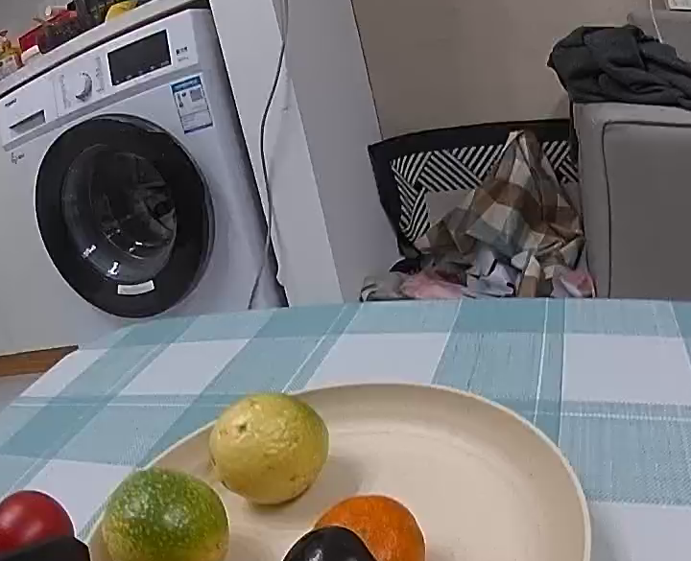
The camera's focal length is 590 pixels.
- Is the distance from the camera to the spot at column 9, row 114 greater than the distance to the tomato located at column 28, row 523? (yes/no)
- yes
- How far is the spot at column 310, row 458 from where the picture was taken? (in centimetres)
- 23.2 cm
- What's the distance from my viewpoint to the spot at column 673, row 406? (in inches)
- 10.2 in
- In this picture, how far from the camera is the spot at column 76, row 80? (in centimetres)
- 114.4 cm
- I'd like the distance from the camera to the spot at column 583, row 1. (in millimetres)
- 1317 mm
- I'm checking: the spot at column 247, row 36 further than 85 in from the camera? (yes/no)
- no
